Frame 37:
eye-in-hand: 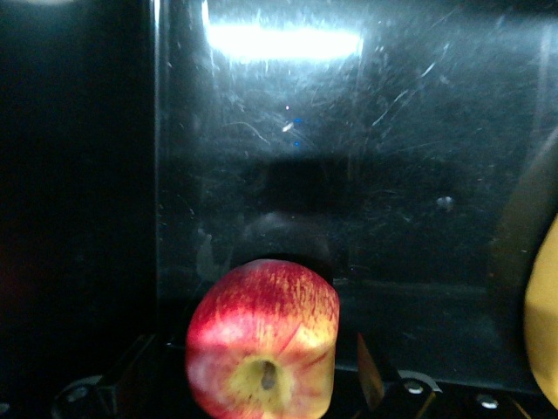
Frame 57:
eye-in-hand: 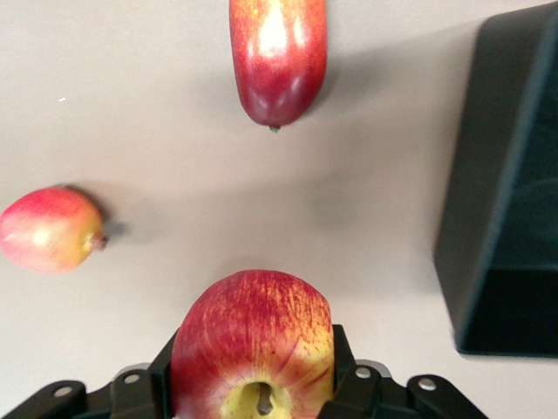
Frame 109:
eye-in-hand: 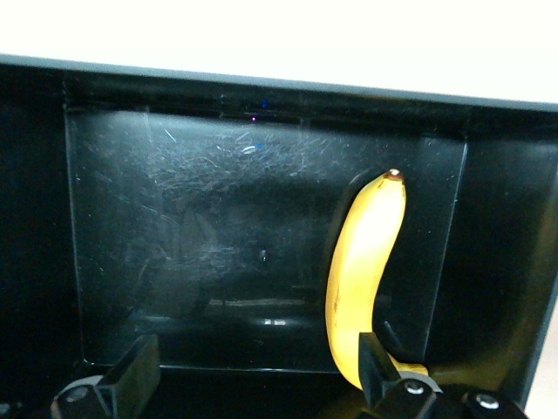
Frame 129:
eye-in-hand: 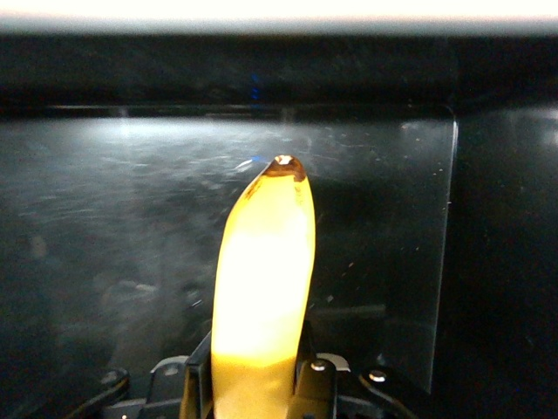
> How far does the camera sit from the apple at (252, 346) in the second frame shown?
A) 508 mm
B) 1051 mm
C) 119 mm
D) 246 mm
C)
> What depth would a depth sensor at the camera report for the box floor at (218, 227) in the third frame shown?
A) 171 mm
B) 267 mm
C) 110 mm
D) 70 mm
B)
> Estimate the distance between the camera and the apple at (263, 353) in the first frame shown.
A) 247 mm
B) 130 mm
B)
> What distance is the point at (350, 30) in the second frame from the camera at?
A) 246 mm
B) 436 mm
A)
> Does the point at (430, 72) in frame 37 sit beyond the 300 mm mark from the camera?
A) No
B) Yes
A)
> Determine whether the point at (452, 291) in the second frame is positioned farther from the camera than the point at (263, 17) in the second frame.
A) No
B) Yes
B)
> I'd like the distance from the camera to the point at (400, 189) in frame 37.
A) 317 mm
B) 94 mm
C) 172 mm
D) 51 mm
C)
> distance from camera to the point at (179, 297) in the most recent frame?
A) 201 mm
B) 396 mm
A)
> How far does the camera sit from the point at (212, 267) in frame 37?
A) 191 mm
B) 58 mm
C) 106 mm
A)
